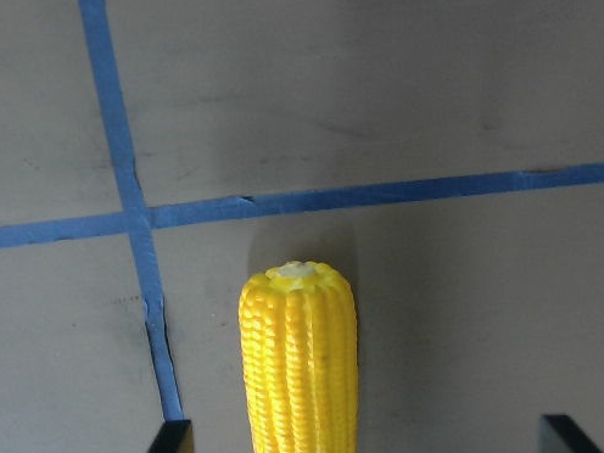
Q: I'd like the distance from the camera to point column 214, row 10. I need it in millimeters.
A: Looks like 227 mm.
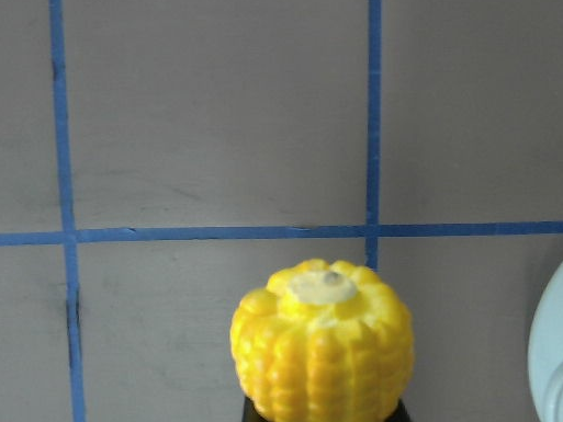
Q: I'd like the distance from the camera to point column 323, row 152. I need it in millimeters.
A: Looks like 392 mm.
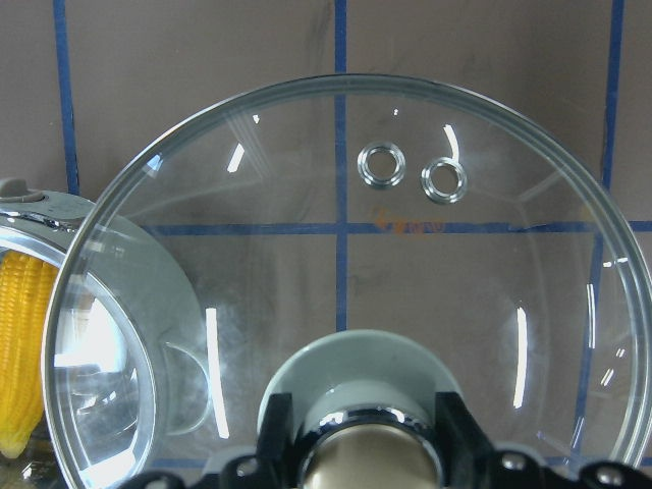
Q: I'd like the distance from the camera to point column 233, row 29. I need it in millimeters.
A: Looks like 400 mm.
